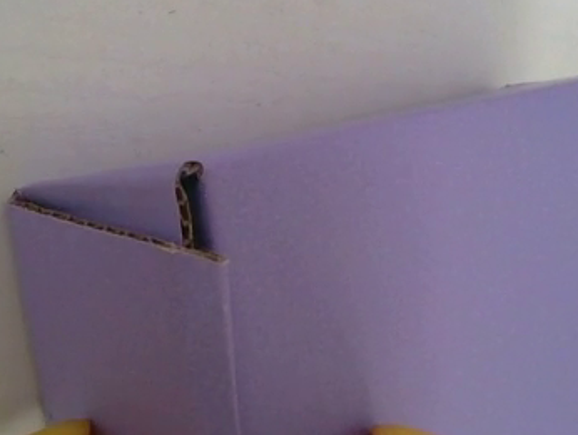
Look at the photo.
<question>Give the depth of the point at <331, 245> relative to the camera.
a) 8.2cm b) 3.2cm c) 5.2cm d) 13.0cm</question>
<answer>a</answer>
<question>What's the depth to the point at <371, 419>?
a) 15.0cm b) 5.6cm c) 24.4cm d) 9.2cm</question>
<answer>d</answer>
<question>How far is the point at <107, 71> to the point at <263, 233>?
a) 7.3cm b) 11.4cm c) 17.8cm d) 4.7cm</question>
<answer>d</answer>
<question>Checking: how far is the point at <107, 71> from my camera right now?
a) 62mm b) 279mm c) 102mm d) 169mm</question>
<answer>c</answer>
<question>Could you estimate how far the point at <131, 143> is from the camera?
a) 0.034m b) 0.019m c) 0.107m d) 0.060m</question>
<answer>c</answer>
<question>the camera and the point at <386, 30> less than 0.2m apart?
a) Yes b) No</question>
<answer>a</answer>
